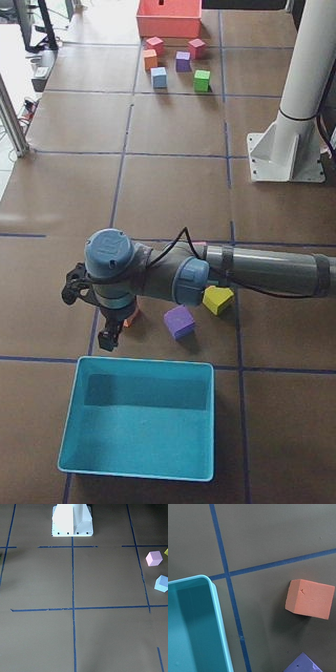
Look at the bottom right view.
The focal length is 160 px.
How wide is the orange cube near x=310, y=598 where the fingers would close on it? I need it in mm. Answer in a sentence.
The width across the orange cube near x=310, y=598 works out to 82 mm.
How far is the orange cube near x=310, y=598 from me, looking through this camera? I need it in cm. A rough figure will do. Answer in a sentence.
From the viewpoint of this photo, the orange cube near x=310, y=598 is 29 cm away.
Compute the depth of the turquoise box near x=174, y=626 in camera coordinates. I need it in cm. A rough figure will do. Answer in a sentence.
From the lens, the turquoise box near x=174, y=626 is about 34 cm away.
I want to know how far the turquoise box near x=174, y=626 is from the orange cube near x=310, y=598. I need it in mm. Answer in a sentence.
In the real scene, the turquoise box near x=174, y=626 and the orange cube near x=310, y=598 are separated by 271 mm, point to point.
